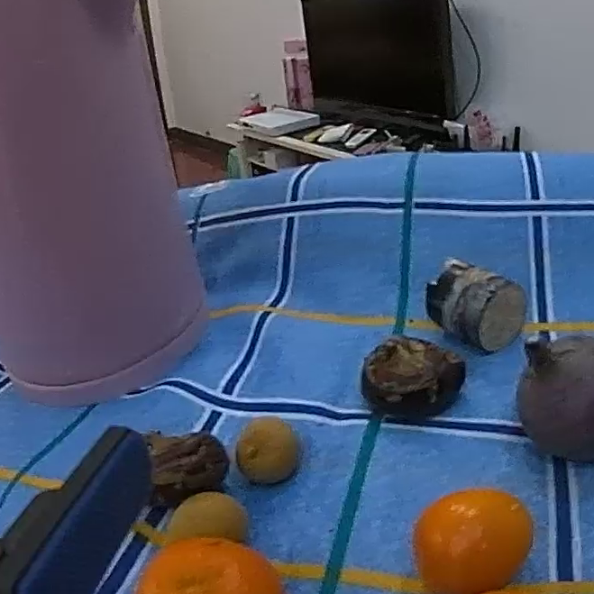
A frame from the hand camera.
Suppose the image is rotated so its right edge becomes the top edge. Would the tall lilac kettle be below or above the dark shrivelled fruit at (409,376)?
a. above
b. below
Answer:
b
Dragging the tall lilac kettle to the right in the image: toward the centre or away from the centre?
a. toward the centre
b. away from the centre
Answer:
a
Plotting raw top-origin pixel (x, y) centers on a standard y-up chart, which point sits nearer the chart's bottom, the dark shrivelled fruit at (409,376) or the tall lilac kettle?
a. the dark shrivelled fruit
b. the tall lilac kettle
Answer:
b
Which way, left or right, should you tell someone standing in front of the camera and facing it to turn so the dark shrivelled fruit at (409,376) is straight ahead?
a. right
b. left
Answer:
b
